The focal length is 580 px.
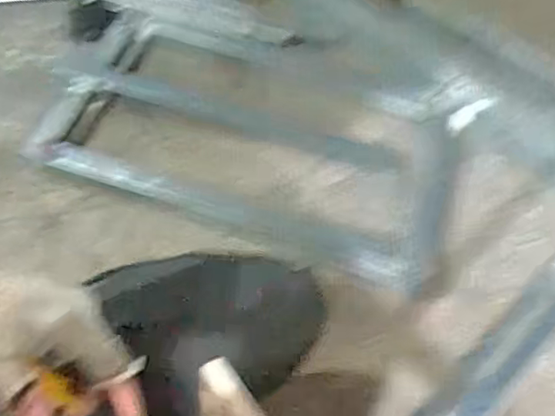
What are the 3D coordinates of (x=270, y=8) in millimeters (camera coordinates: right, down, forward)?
(-14, -411, 1190)

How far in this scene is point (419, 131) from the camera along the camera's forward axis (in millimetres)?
1055

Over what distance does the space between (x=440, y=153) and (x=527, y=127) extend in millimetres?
152

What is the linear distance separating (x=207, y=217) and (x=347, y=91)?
1.239 feet

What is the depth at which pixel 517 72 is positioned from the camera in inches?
40.88

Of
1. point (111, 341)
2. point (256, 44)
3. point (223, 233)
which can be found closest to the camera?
point (111, 341)

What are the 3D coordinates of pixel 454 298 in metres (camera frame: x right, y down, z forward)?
(0.265, 0.136, 0.884)

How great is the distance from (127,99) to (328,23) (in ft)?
1.51

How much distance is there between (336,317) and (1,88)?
0.71m

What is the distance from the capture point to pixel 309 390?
81.8 centimetres

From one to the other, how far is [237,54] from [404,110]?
338mm

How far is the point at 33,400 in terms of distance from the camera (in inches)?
12.38

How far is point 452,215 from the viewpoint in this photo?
96.3 cm

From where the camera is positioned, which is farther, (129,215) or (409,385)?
(129,215)

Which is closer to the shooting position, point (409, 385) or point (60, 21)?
point (409, 385)

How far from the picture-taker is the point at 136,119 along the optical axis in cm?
98.4

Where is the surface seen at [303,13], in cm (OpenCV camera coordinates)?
(5.4, -40.1, 119.4)

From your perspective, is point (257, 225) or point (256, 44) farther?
point (256, 44)

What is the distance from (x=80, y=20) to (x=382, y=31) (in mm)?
602

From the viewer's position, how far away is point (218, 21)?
3.794 feet

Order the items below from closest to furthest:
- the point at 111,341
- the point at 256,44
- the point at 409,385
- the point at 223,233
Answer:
1. the point at 111,341
2. the point at 409,385
3. the point at 223,233
4. the point at 256,44

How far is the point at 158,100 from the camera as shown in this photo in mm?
1034

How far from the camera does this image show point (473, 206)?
976 mm
